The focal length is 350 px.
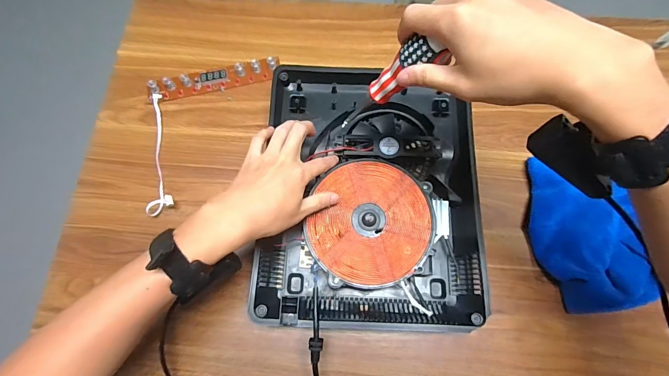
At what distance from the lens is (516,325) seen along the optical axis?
17.50 inches

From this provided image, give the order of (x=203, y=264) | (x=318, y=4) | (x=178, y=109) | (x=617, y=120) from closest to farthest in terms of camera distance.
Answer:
(x=617, y=120)
(x=203, y=264)
(x=178, y=109)
(x=318, y=4)

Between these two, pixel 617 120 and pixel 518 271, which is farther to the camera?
pixel 518 271

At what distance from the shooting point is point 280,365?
0.441 m

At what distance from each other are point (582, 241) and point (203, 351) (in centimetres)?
49.1

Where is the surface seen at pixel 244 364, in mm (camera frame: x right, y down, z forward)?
(-113, 220, 442)

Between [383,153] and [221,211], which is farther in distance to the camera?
[383,153]

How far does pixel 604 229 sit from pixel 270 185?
1.302ft

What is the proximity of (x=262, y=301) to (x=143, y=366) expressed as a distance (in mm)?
168

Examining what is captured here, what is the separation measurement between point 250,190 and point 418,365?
297 mm

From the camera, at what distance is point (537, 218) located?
466 mm

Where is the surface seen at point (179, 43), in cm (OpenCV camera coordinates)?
(-25.2, -23.6, 57.5)

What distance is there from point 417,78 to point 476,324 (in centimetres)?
28.6

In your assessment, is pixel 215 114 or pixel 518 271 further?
pixel 215 114

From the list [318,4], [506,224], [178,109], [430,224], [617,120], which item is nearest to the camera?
[617,120]

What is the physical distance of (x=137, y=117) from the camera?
0.541 metres

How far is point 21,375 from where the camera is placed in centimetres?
27.1

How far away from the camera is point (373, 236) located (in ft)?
1.406

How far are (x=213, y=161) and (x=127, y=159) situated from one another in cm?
12.5

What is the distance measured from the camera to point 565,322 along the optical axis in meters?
0.442

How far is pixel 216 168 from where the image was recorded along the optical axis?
1.692 feet

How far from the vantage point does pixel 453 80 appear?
266mm

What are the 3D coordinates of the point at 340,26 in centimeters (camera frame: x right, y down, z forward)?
(0.9, -26.7, 58.5)
